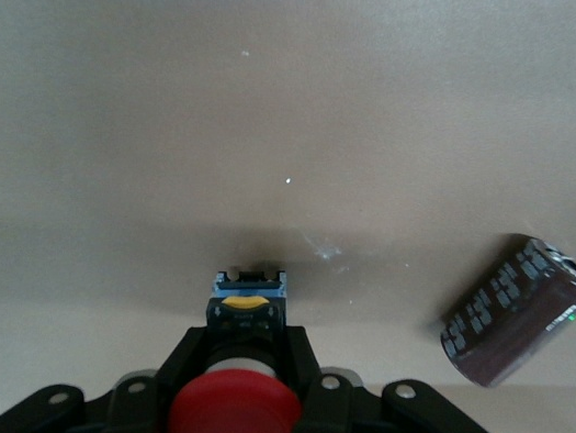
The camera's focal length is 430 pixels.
**checking depth order, the red button at x=230, y=413 or the dark cylinder at x=519, y=309 nearer the camera?**
red button

**What would a ruler say the dark cylinder at x=519, y=309 is, lengthwise in cm?**
6.5

